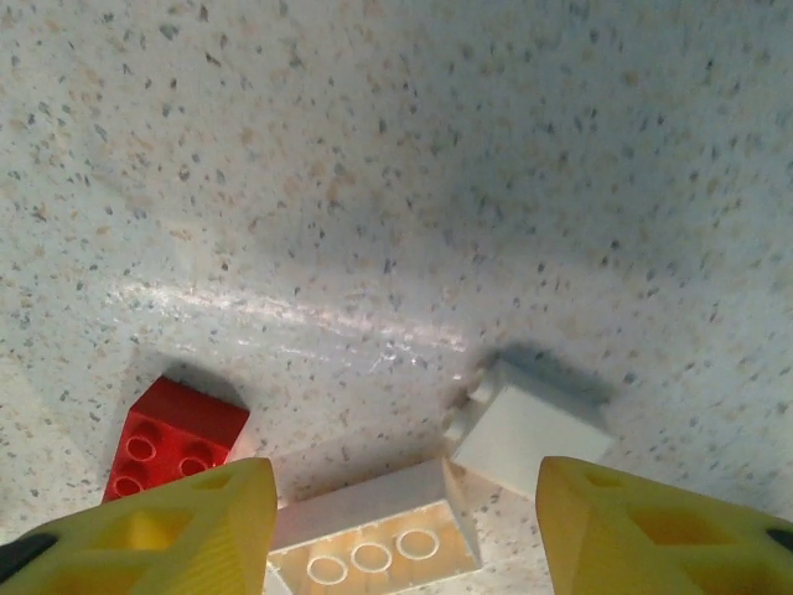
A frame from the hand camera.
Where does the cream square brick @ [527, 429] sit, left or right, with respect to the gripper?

right

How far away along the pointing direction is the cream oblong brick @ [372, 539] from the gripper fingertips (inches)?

approximately 1.4 inches

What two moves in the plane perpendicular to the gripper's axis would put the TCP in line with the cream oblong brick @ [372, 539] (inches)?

left 0.4 inches / down 2.5 inches

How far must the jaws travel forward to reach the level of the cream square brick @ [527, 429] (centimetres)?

approximately 4.2 centimetres

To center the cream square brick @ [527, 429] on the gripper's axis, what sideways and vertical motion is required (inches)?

right 1.4 inches / down 0.9 inches

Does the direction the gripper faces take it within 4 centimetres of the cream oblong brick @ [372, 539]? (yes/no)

no

